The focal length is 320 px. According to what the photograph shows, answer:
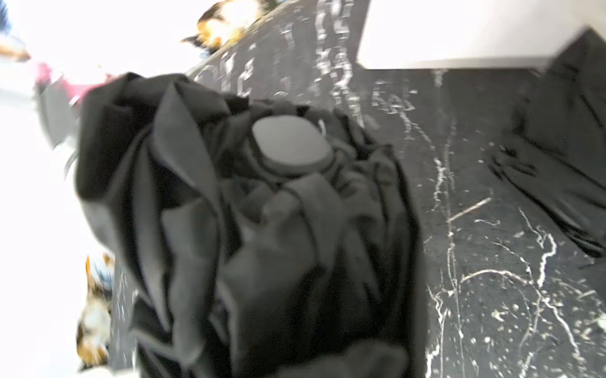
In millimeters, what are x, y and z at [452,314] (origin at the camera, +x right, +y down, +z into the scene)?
(97, 77, 220)

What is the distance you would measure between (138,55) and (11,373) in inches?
21.27

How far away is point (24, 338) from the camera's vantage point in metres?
0.53

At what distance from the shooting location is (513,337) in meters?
0.20

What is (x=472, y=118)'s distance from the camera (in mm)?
224

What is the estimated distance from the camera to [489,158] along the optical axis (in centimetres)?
21.5

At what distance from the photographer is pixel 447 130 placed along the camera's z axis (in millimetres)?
234

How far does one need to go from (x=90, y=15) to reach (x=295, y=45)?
27.9 centimetres

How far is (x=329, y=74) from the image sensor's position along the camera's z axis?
0.31m

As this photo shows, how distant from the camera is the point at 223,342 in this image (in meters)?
0.06

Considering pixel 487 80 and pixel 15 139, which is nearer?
pixel 487 80

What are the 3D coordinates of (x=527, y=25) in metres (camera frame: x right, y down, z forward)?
(0.131, -0.090, 0.197)

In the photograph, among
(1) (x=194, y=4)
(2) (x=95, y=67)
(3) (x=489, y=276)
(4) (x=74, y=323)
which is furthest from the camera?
(4) (x=74, y=323)

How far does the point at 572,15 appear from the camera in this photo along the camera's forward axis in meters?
0.18

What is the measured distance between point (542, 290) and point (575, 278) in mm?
16

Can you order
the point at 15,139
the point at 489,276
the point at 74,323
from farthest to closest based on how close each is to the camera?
1. the point at 74,323
2. the point at 15,139
3. the point at 489,276

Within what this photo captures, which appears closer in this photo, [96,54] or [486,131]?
[486,131]

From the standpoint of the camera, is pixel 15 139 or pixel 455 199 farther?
pixel 15 139

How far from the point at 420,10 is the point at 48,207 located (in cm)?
67.1

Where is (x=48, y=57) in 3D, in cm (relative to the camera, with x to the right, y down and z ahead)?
(-39.5, -19.0, 46.6)

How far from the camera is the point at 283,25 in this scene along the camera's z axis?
35.7cm

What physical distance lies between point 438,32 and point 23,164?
0.68 m

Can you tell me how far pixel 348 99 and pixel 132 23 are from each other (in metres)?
0.33
